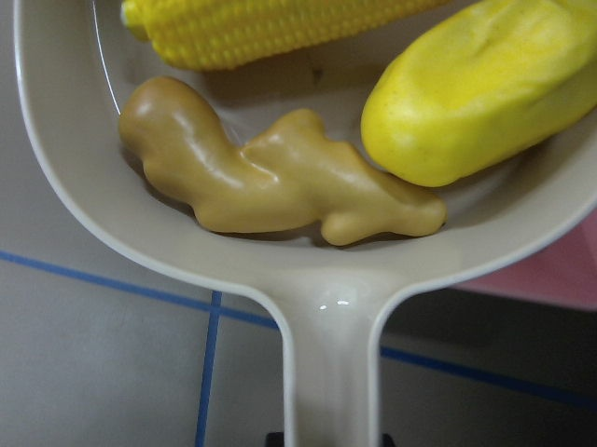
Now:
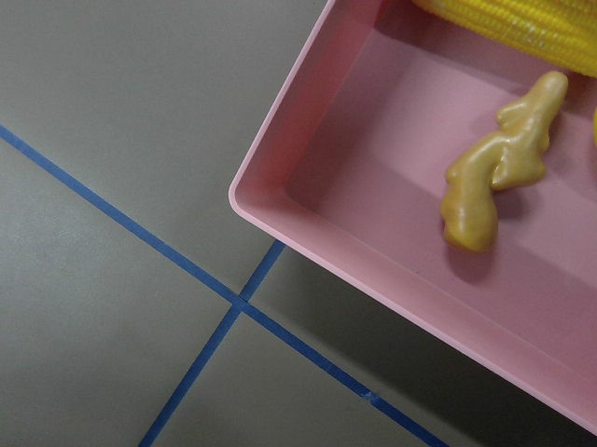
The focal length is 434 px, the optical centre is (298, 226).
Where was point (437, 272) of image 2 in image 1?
hidden
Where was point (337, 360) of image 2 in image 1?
hidden
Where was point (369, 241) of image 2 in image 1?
hidden
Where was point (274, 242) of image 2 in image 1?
hidden
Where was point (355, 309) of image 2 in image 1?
hidden
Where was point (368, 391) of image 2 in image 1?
hidden
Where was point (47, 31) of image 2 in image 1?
out of view
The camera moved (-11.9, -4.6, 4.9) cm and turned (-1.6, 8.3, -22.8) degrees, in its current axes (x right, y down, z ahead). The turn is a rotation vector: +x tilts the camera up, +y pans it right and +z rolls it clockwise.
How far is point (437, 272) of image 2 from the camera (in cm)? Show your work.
Same point in image 1: hidden, so can't triangulate
Estimated depth ~ 33.8 cm
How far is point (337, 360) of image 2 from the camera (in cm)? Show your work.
Same point in image 1: hidden, so can't triangulate
Estimated depth ~ 36.5 cm
